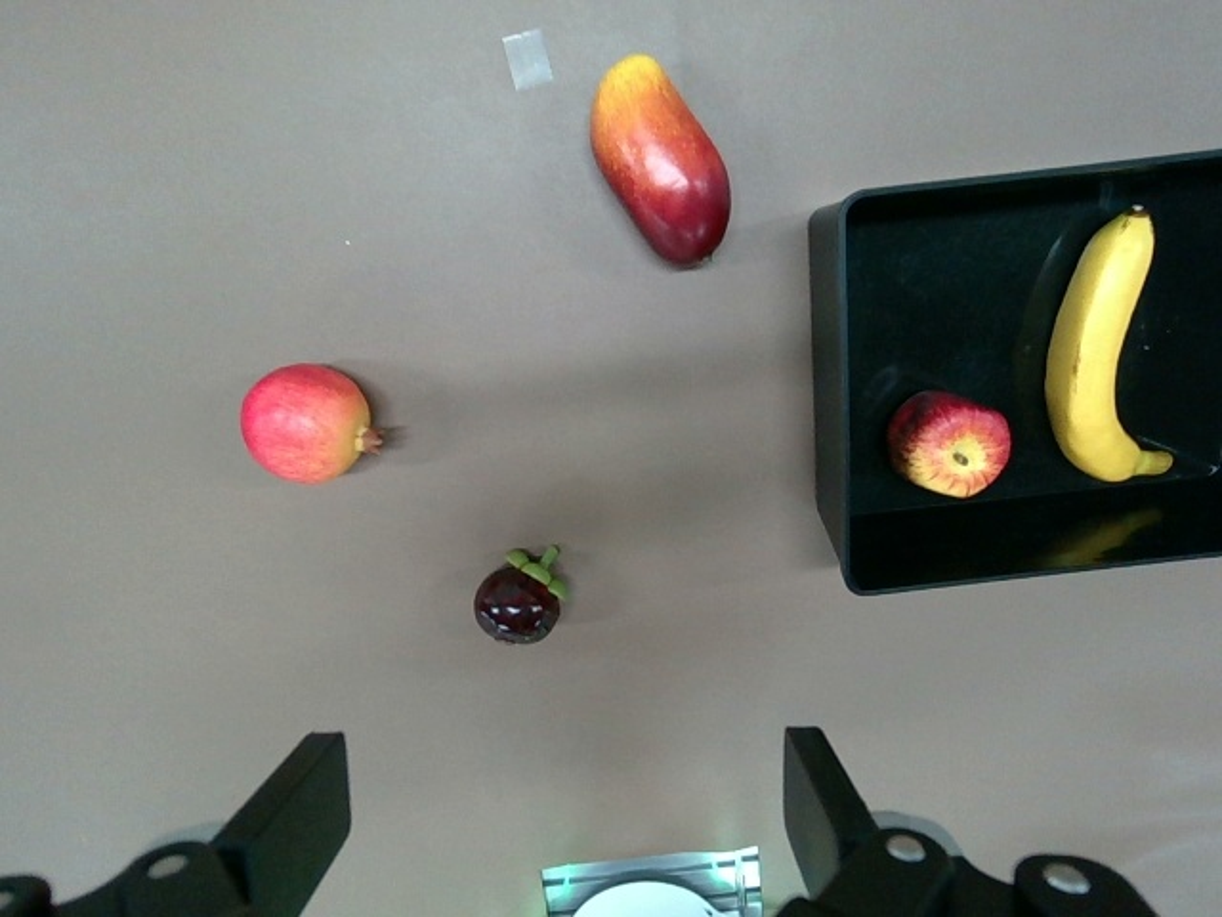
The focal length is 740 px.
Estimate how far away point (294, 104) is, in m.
0.453
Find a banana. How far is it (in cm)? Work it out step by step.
Pixel: (1114, 266)
Edge pixels: (1093, 237), (1112, 481)
Size in pixels = √((1112 - 1093)² + (481 - 237)²) = 245 px
Physical size ≈ 16.7 cm
Distance = focal length × physical size / size in pixels = 740 × 16.7 / 245 = 50.4 cm
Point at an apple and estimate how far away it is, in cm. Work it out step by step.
Pixel: (948, 444)
Edge pixels: (891, 421), (1004, 466)
Size in pixels = √((1004 - 891)² + (466 - 421)²) = 122 px
Physical size ≈ 7.5 cm
Distance = focal length × physical size / size in pixels = 740 × 7.5 / 122 = 45.5 cm
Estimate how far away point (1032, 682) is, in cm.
60.3
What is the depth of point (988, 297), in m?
0.500
